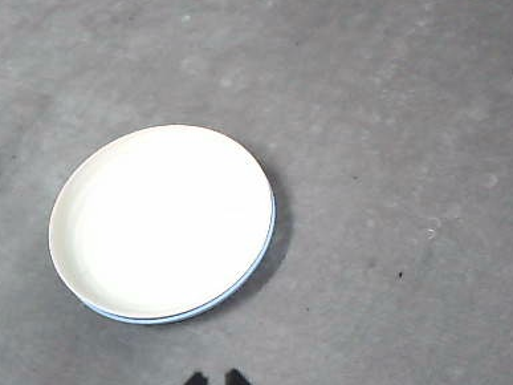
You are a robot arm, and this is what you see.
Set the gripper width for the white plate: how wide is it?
8 inches
